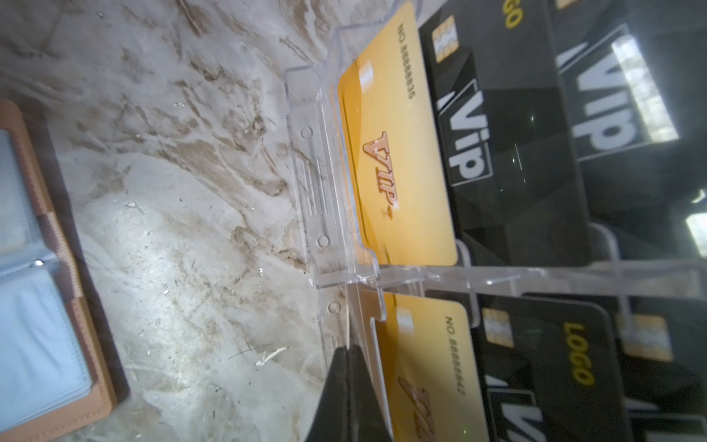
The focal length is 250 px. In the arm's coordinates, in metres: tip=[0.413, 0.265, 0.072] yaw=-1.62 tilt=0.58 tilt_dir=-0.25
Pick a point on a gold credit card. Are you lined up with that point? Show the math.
Gold credit card: pixel (406, 229)
Where the gripper would land: (338, 321)
Error right in the picture ≈ 0.021 m
Error up in the picture ≈ 0.047 m
Picture right, in the arm's axes = (cos(yaw), sin(yaw)) = (cos(-1.62), sin(-1.62)) = (-0.049, -0.999)
Picture up, in the arm's axes = (-sin(yaw), cos(yaw)) = (0.999, -0.049)
Move = error right * picture right + error up * picture up = 0.021 * (-0.049, -0.999) + 0.047 * (0.999, -0.049) = (0.046, -0.023) m
Goal = tip + move = (0.413, 0.265) + (0.046, -0.023) = (0.459, 0.242) m
Length of the move = sqrt(0.046^2 + (-0.023)^2) = 0.051 m
Lined up (within 0.02 m)? 0.051 >= 0.02, so no
